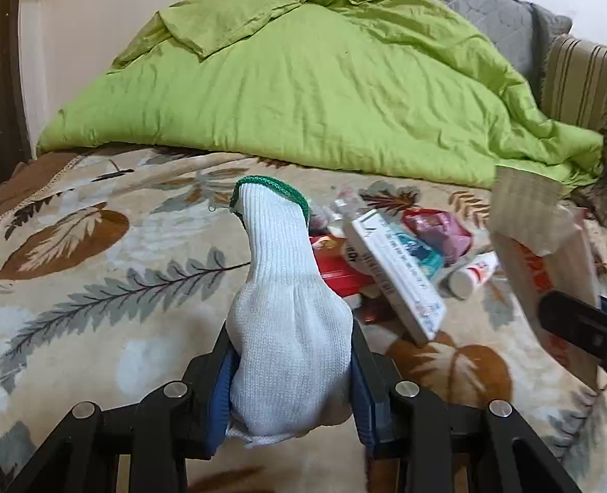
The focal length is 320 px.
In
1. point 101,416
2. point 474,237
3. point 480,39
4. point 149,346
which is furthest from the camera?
point 480,39

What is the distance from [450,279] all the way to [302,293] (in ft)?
0.772

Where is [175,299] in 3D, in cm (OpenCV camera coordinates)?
(-10.1, 4.3, 23.6)

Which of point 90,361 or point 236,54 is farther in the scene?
point 236,54

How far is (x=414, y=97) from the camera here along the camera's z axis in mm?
565

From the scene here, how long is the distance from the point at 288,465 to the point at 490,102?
2.662 feet

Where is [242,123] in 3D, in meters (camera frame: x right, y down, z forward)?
(-0.097, -0.197, 0.475)

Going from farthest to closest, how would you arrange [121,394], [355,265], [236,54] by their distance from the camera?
1. [236,54]
2. [355,265]
3. [121,394]

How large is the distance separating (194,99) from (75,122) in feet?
0.753

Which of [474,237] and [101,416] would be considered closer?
[101,416]

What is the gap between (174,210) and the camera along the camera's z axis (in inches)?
13.69

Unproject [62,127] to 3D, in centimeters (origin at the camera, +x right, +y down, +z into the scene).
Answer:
(-44.3, -22.2, 42.8)

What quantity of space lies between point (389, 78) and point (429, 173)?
222mm

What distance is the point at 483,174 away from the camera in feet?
1.717

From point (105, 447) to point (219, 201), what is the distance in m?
0.346

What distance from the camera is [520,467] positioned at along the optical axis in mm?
48

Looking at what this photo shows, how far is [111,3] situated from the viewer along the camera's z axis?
58.6cm

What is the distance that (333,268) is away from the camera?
24.9 cm

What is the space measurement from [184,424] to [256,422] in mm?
26

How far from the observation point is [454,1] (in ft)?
1.973

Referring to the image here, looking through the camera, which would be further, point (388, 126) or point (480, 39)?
point (480, 39)

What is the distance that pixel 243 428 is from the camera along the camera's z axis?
0.089m

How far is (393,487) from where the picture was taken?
0.132 metres
